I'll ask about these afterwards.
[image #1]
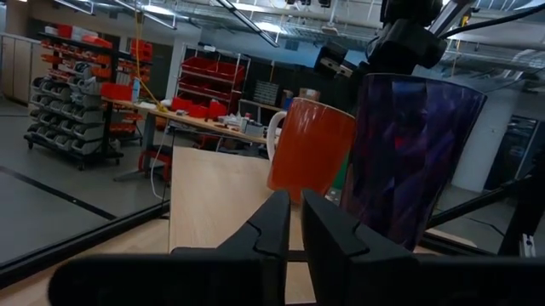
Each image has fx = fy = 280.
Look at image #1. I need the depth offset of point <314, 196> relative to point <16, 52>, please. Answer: Roughly -4349 millimeters.
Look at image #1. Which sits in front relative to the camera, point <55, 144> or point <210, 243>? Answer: The closer one is point <210, 243>.
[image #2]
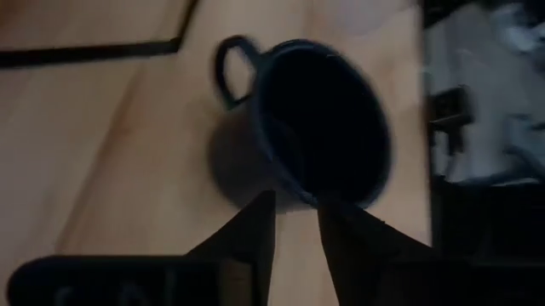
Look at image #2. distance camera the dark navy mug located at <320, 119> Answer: Looks like 213 millimeters.
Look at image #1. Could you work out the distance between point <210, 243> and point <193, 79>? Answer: Around 4782 millimeters.
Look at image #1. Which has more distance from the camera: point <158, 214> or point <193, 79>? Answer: Looks like point <193, 79>.
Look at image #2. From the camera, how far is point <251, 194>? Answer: That's 168 millimeters.
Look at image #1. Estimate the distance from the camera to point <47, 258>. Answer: About 356 millimeters.
